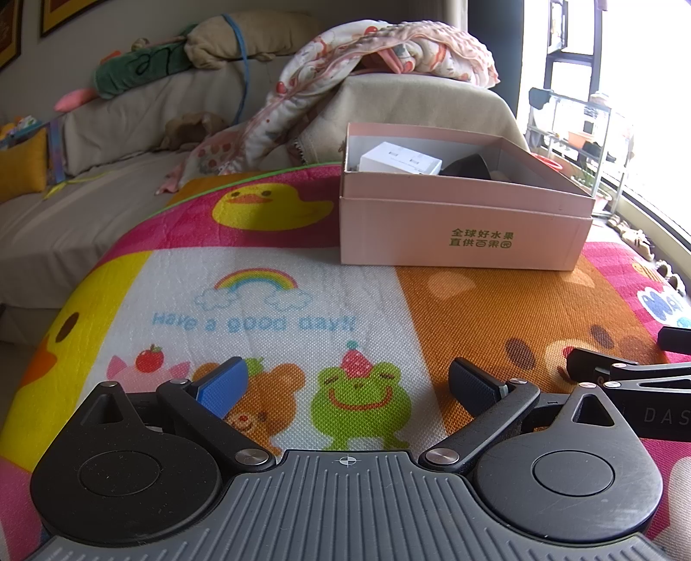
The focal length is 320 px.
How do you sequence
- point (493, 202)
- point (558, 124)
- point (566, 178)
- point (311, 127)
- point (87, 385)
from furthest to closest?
point (558, 124), point (311, 127), point (566, 178), point (493, 202), point (87, 385)

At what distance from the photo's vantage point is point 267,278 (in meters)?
0.211

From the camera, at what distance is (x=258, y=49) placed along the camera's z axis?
779mm

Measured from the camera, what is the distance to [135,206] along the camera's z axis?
532 mm

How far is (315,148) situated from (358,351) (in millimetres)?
321

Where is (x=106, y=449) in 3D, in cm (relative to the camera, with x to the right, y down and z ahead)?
(-5.5, 3.8, 5.2)

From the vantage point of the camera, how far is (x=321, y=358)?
0.161 m

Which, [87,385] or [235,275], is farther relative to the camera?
[235,275]

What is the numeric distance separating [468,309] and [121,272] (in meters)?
0.258

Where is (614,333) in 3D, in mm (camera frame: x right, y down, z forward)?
(189, 34, 167)

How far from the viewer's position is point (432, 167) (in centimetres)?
29.2

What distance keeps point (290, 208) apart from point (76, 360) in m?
0.230

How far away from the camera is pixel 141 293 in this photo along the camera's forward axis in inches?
7.54

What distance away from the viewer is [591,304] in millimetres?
192

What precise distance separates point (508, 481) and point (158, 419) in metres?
0.095

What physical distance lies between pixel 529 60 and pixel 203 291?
3.551 meters

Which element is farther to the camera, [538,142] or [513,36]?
[538,142]

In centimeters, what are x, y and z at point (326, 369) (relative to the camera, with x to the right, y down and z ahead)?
(-1.0, 4.1, 15.6)

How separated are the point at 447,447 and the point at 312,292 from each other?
149 millimetres

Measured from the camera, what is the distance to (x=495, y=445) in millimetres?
60

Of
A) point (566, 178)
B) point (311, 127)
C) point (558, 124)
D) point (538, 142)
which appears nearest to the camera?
point (566, 178)

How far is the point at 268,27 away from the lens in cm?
75.4

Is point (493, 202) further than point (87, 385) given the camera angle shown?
Yes
